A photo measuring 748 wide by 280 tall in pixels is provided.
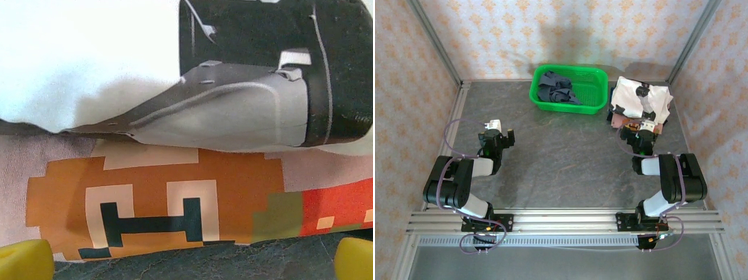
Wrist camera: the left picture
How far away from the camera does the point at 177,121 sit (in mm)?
96

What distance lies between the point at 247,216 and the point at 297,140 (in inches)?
1.61

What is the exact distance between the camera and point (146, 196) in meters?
0.117

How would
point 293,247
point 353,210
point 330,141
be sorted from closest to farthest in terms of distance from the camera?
1. point 330,141
2. point 353,210
3. point 293,247

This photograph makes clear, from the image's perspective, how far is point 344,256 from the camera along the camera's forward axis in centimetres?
8.8

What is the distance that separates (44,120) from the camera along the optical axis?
10.3 cm

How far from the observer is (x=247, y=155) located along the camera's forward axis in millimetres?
115

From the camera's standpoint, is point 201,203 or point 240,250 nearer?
point 201,203

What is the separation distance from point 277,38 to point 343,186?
2.58 inches

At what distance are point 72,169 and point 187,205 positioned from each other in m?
0.053

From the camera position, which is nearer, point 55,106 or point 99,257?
point 55,106

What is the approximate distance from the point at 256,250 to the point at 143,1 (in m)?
0.136

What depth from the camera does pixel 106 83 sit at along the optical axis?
9.1 centimetres

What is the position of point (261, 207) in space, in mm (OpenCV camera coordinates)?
(30, 27, 112)

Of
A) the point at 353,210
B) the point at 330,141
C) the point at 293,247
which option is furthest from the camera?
the point at 293,247

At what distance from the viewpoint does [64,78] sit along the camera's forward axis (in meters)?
0.094

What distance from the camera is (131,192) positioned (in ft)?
0.385

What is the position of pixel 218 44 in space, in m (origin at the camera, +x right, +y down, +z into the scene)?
(0.010, -0.029, 0.086)

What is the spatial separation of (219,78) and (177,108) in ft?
0.056

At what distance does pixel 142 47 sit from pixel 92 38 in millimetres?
18

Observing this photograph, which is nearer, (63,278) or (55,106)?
(55,106)

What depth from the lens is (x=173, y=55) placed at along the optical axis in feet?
0.282

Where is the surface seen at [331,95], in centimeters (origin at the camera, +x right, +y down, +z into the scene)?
(3.9, -1.2, 7.5)
